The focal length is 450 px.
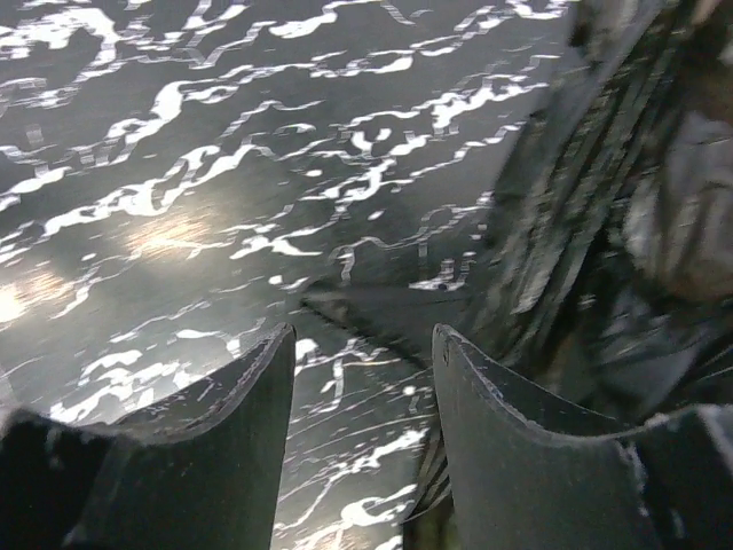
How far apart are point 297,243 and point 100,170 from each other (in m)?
0.153

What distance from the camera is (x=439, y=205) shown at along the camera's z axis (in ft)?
1.242

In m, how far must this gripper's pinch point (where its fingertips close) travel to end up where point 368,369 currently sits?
0.210

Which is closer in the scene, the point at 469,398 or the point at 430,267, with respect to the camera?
the point at 469,398

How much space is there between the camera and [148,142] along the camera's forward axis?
1.102 ft

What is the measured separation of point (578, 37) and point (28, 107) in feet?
1.549

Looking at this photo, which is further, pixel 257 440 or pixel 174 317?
pixel 174 317

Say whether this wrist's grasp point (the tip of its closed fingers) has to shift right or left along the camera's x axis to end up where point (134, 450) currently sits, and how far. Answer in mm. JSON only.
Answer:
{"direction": "left", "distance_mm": 24}

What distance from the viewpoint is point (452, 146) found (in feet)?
1.268

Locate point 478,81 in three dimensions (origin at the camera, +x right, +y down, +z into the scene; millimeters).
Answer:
(95, -176, 398)

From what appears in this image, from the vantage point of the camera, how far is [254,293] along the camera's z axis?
0.341 m

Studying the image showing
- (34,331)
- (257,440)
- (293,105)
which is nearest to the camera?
(257,440)

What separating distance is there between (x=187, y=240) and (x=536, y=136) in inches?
12.21

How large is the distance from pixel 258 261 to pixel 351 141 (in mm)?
124

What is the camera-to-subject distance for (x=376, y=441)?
0.349m

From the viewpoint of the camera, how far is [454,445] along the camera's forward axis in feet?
0.376

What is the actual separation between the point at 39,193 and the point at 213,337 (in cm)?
16.0

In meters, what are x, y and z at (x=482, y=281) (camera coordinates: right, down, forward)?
(0.094, 0.001, 0.380)

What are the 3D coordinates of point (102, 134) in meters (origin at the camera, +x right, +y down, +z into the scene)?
(-0.199, -0.108, 0.330)

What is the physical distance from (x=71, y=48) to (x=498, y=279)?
0.377 m

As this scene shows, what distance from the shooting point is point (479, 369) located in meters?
0.103

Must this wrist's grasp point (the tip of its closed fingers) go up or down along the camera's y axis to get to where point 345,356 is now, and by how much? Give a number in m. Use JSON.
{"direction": "down", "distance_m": 0.041}

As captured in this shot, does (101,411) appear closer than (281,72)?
Yes

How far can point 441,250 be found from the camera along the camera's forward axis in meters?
0.375

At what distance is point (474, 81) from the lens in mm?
397

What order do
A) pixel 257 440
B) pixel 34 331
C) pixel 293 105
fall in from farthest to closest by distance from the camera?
pixel 293 105, pixel 34 331, pixel 257 440

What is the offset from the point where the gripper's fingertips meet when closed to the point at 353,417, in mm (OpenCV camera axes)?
(-12, 87, 198)
